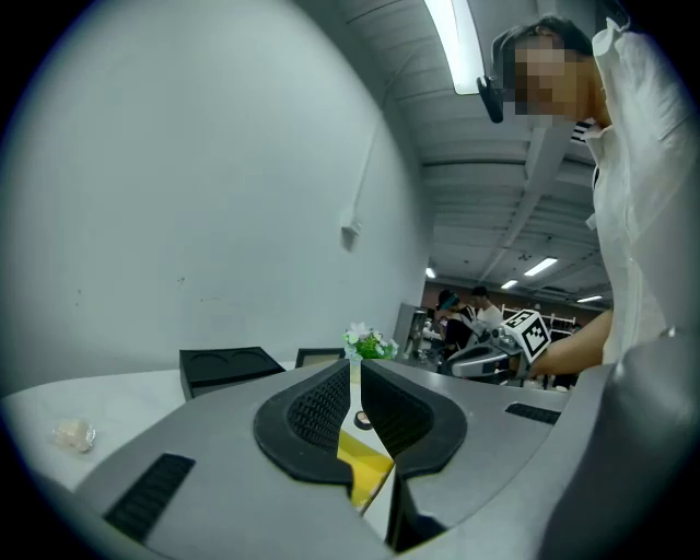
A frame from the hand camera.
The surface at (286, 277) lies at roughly 51.5 cm from the camera.
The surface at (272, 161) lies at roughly 39.5 cm from the camera.
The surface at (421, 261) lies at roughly 201.1 cm from the camera.
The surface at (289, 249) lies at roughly 50.8 cm from the camera.
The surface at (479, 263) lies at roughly 354.3 cm from the camera.
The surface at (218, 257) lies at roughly 33.9 cm from the camera.
